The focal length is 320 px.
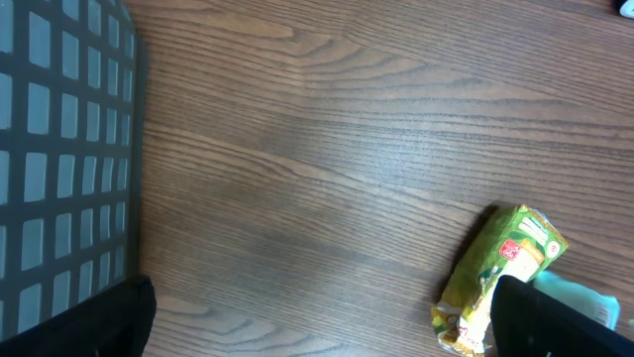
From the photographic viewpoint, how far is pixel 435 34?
0.31 metres

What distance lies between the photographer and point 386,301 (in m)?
0.31

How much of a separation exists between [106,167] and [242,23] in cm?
18.0

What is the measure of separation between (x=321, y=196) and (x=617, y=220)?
28.7cm

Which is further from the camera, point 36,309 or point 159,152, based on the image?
point 159,152

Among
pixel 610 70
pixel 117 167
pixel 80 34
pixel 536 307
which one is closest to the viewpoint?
pixel 536 307

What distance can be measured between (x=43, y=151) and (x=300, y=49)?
0.22 meters

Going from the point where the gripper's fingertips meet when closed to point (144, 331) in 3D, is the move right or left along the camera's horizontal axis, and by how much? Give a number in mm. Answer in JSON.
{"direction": "left", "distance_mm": 45}

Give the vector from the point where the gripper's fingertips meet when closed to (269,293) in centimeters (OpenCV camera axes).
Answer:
(-4.7, 7.7, 22.0)

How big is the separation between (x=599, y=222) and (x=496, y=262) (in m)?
0.14

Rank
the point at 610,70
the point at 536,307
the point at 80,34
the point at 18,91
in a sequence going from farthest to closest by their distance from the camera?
the point at 610,70 > the point at 80,34 > the point at 18,91 > the point at 536,307

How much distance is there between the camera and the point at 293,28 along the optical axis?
309mm

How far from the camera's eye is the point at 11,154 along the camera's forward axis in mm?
156

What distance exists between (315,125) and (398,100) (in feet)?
0.27

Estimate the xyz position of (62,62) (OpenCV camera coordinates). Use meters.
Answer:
(-0.151, -0.069, 0.188)

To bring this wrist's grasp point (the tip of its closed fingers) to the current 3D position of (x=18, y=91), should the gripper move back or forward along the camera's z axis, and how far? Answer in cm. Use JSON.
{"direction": "forward", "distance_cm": 6.3}

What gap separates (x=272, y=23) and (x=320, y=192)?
0.17 meters

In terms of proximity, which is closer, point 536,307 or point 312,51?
point 536,307

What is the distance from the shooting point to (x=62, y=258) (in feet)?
0.64

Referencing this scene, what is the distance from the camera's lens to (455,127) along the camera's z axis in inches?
12.14

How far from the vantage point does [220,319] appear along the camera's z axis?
0.32 m

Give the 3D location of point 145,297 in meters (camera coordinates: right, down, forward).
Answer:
(-0.046, 0.031, 0.084)

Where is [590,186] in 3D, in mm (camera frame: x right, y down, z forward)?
(263, 7, 307)

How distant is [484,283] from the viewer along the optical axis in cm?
26.1

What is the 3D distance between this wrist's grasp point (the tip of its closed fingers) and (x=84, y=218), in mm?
199

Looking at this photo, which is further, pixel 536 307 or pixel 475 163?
pixel 475 163

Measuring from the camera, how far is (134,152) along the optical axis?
0.973 feet
